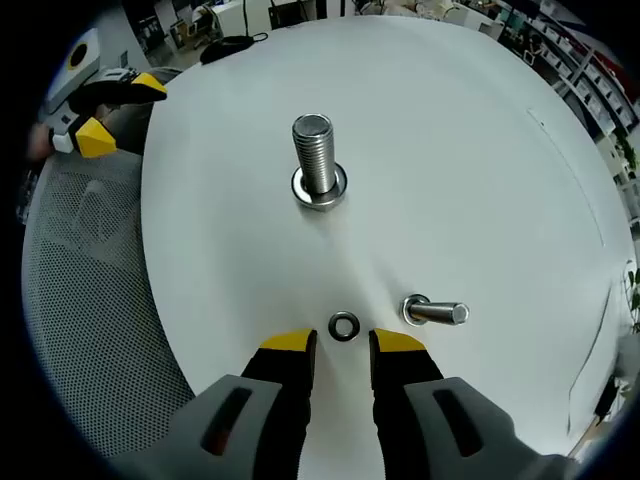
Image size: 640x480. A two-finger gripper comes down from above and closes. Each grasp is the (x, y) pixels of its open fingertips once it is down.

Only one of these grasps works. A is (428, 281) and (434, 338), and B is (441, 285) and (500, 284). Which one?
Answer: A

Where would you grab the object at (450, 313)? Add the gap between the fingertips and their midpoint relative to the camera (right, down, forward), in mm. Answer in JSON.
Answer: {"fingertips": [[424, 341], [435, 281]], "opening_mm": 32, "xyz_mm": [50, 37, 95]}

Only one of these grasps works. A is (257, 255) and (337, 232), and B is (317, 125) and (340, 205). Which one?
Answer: B

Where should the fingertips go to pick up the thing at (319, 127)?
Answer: [[281, 170], [351, 153]]

